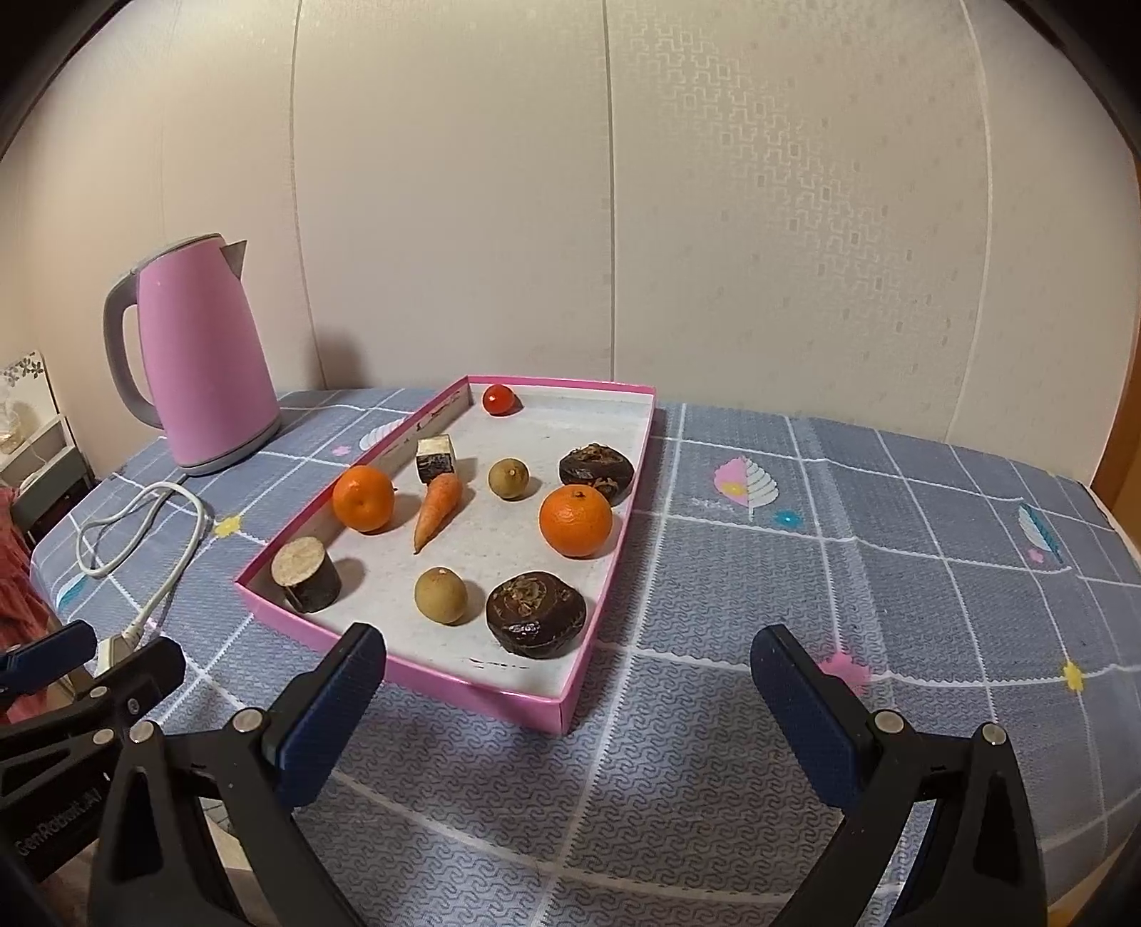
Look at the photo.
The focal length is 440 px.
(1) Exceeds 5 centimeters in width: the kiwi @ (x=441, y=593)? Answer in JSON.
Solution: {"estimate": false}
(2) In three-dimensional space, how far apart are the kiwi @ (x=441, y=593) and the carrot @ (x=441, y=497), in cm? Answer in JSON.
Solution: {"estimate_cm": 8.5}
